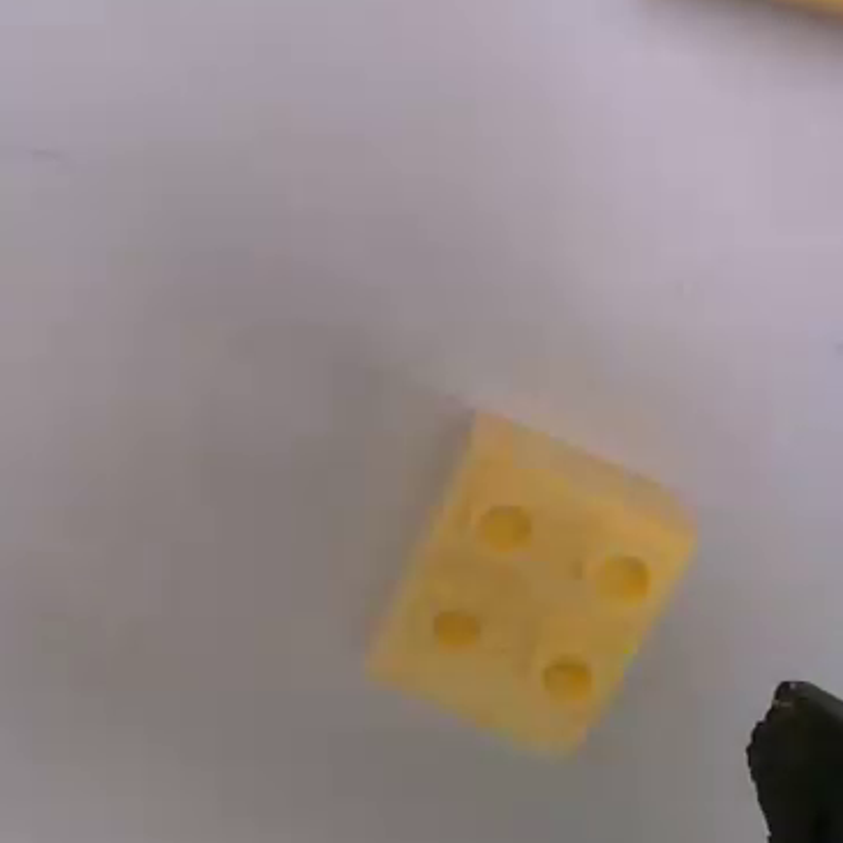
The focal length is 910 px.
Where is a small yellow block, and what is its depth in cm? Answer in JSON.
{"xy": [550, 557], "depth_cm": 13.8}
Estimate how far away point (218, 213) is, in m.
0.153
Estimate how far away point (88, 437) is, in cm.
16.8
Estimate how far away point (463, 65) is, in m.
0.140
